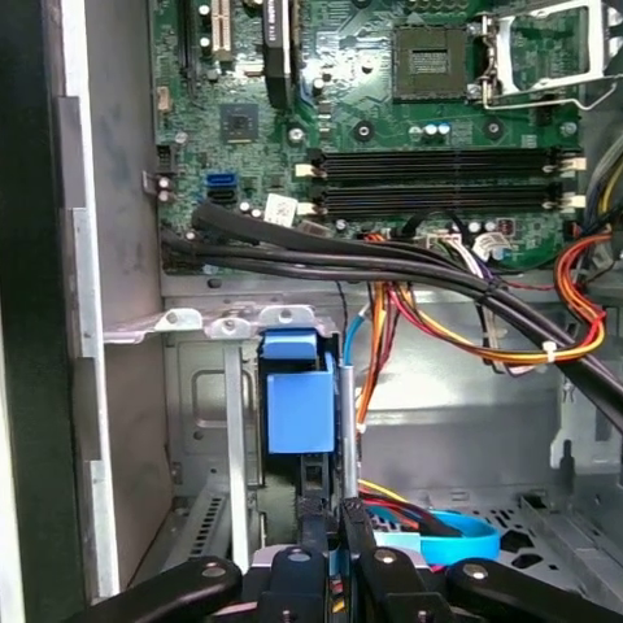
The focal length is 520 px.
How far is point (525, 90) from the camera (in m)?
0.283
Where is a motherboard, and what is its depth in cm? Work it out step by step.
Pixel: (325, 117)
Endpoints: (156, 133), (578, 133)
Size in pixels = 578 - 156 = 422 px
Real size ≈ 24.3 cm
Distance from the camera = focal length × real size / size in pixels = 520 × 24.3 / 422 = 29.9 cm
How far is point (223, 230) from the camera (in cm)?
24.0
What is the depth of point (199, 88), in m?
0.292
